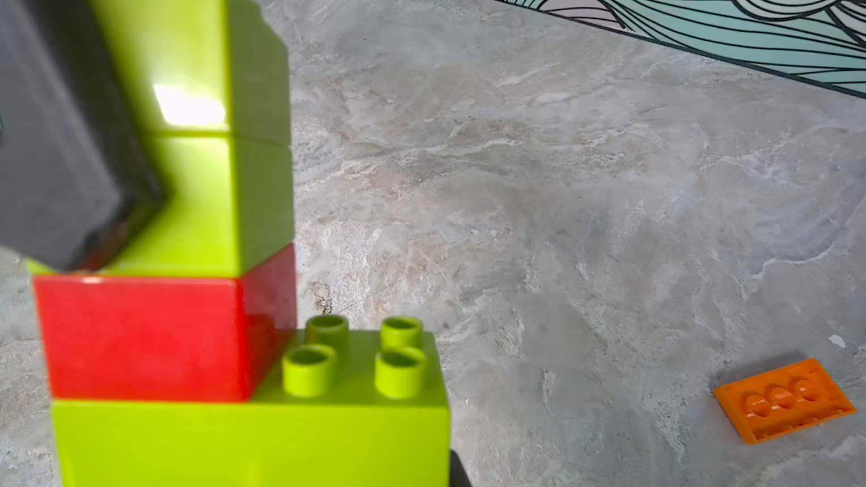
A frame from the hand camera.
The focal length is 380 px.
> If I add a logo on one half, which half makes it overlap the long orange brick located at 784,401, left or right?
right
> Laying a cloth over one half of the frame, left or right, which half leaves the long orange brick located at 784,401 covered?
right
